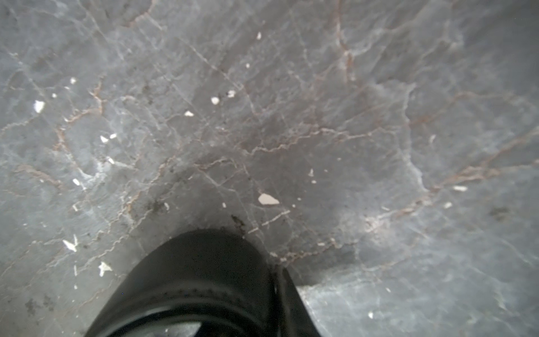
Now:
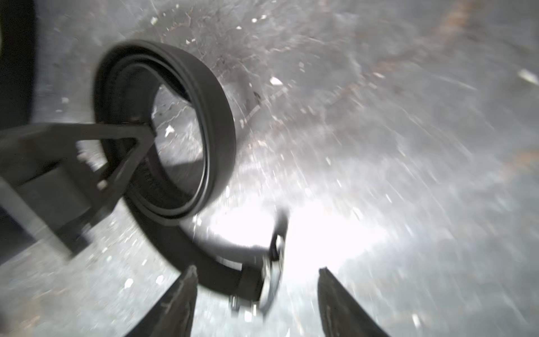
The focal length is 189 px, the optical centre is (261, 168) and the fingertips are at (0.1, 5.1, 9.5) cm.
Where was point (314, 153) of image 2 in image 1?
[347, 305]
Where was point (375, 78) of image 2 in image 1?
[451, 192]
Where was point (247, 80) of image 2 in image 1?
[217, 198]
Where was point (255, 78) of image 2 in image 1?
[230, 194]
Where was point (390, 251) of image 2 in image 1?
out of view
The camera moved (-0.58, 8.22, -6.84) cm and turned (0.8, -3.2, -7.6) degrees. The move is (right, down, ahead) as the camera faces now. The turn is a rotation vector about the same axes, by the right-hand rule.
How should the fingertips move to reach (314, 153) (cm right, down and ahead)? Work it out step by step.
Match in image 1: (347, 305)
Lens distortion: small
Without the rotation = (347, 305) rotated by (-0.8, 3.2, 7.6) degrees = (341, 324)
Disparity in y = 324 - 153 = 171 px
Pixels from centre = 324 - 168 = 156 px
Depth = (focal length * move down - pixels from centre * move ahead) / disparity = (189 * 8.22 - 156 * (-6.84)) / 171 = (1553.58 - (-1067.04)) / 171 = 2620.62 / 171 = 15.3 cm
Right of the camera = (x - centre x) * depth / focal length = (314 - 261) * 15.3 / 189 = 4.3 cm
Down from the camera = (y - centre y) * depth / focal length = (153 - 168) * 15.3 / 189 = -1.2 cm
From the fingertips = (right, down, depth) - fingertips = (4.3, -1.2, 15.3) - (0.1, 5.1, 9.5) = (4.2, -6.3, 5.8) cm
Between the fingers? no
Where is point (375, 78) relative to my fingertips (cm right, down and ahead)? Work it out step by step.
Match in image 1: (451, 192)
Lens distortion: small
Without the rotation = (451, 192) rotated by (-0.8, 3.2, 7.6) degrees = (469, 223)
Disparity in y = 223 - 78 = 145 px
Pixels from centre = 223 - 168 = 55 px
Depth = (focal length * move down - pixels from centre * move ahead) / disparity = (189 * 8.22 - 55 * (-6.84)) / 145 = (1553.58 - (-376.2)) / 145 = 1929.78 / 145 = 13.3 cm
Right of the camera ≈ 8.0 cm
Down from the camera ≈ -5.9 cm
From the fingertips = (right, down, depth) - fingertips = (8.0, -5.9, 13.3) - (0.1, 5.1, 9.5) = (7.9, -11.0, 3.8) cm
Between the fingers? no
